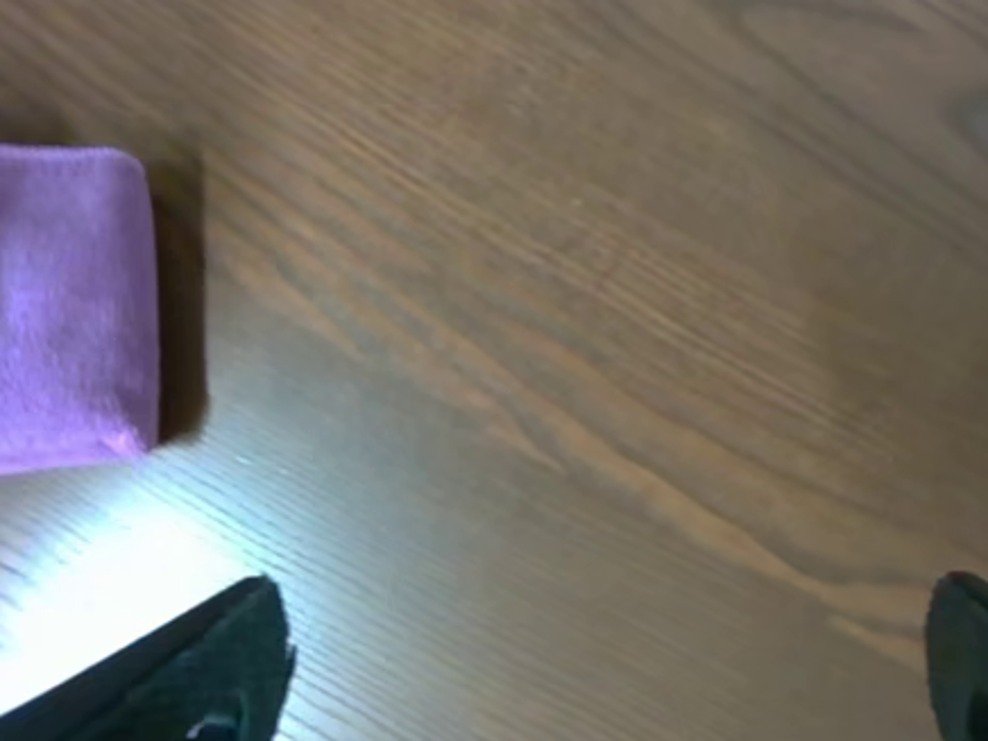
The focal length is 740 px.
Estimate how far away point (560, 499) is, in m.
0.338
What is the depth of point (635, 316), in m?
0.350
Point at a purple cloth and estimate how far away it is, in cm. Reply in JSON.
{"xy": [16, 284], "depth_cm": 29.2}
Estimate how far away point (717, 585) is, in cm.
33.8
